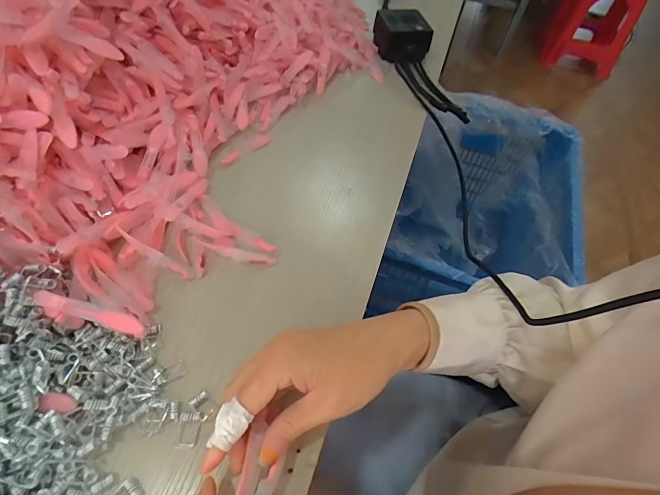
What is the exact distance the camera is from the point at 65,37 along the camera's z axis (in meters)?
0.35

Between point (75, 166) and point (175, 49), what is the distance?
0.691 feet

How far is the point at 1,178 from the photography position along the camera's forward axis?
0.31 metres

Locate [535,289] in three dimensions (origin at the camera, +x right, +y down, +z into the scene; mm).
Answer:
(183, 37, 341)

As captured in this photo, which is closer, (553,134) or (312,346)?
(312,346)

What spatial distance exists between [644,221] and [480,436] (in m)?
1.76

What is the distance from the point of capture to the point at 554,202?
1.00 meters

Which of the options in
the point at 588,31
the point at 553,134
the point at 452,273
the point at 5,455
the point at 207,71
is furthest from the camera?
the point at 588,31

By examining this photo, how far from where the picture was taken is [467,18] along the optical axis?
2.11 m

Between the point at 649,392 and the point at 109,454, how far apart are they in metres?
0.35

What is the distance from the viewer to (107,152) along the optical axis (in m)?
0.36

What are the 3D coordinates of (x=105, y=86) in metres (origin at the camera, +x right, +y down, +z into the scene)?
(-0.239, -0.171, 0.403)

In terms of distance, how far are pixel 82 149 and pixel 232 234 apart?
0.15 metres

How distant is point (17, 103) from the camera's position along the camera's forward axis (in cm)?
32.8

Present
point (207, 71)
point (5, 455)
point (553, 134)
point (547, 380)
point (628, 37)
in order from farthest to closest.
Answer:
1. point (628, 37)
2. point (553, 134)
3. point (207, 71)
4. point (547, 380)
5. point (5, 455)

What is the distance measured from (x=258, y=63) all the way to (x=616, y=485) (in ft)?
1.74

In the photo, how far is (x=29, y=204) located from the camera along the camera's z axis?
1.048ft

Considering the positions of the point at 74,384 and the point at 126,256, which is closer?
the point at 74,384

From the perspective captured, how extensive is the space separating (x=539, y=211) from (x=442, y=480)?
870 millimetres

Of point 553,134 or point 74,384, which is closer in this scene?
point 74,384

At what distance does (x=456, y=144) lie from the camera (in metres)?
1.21

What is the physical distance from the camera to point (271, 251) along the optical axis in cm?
37.4

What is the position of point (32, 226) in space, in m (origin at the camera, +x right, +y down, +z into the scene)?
(-0.250, -0.018, 0.319)
